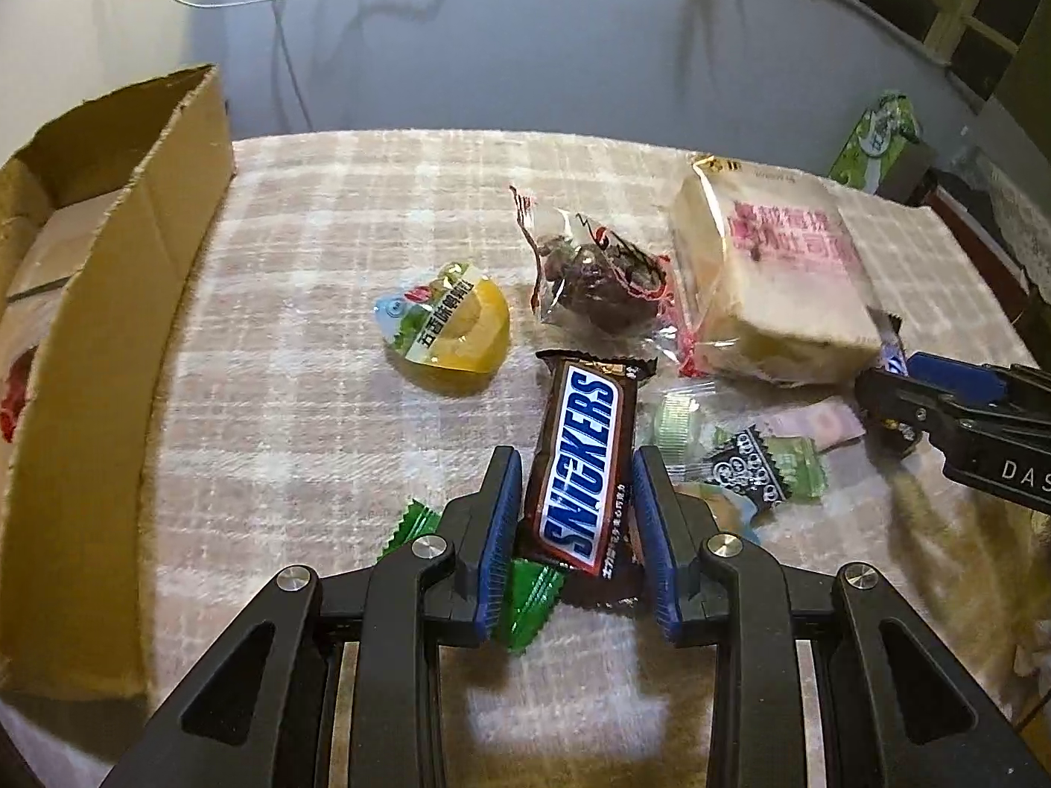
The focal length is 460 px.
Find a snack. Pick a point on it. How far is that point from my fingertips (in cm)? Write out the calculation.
Where the fingertips would meet: pixel (575, 461), depth ~ 13.1 cm
Snack: pixel (451, 322), depth ~ 14.1 cm
Forward = object depth - fingertip depth = 14.1 - 13.1 = 1.0 cm
Right of the fingertips ~ -3.9 cm
Down from the fingertips ~ -4.1 cm
Total distance = sqrt(forward**2 + right**2 + down**2) = sqrt(1.0**2 + (-3.9)**2 + (-4.1)**2) = 5.7 cm
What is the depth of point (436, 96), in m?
0.585
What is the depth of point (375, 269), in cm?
16.7
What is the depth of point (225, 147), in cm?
16.3
